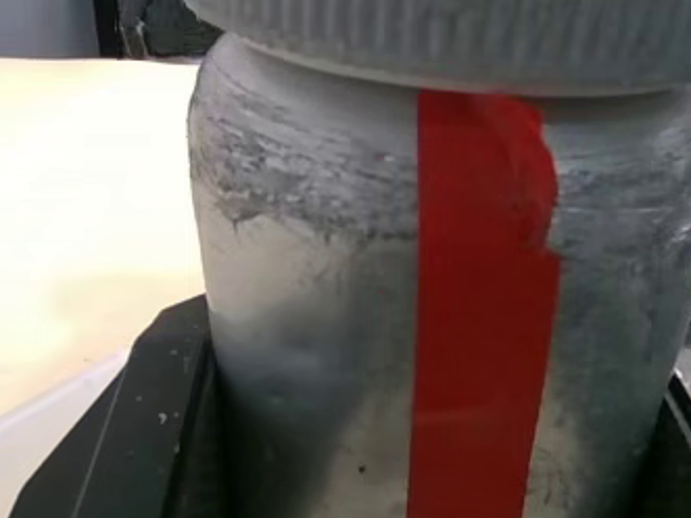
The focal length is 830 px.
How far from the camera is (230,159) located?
6.3 cm

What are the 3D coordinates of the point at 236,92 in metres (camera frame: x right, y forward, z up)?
(-0.008, 0.063, 0.013)

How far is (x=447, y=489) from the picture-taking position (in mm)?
66

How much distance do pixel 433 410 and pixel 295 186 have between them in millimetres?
20

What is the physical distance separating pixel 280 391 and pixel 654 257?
30mm

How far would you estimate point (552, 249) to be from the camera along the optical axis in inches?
2.28

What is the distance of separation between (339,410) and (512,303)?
1.6 cm

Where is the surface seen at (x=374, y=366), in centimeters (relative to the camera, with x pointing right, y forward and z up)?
(0.2, 6.2, -0.8)

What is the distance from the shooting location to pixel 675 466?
0.224ft

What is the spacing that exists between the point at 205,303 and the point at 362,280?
1.05 inches

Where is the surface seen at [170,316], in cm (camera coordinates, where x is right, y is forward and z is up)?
(-1.7, 8.1, -0.6)

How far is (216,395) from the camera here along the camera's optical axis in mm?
75

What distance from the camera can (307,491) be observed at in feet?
0.229

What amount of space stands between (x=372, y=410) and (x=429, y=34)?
2.8 cm

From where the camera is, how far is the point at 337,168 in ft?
0.192

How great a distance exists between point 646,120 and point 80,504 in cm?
5.0

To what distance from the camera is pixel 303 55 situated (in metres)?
0.057

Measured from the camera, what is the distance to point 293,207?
0.198ft
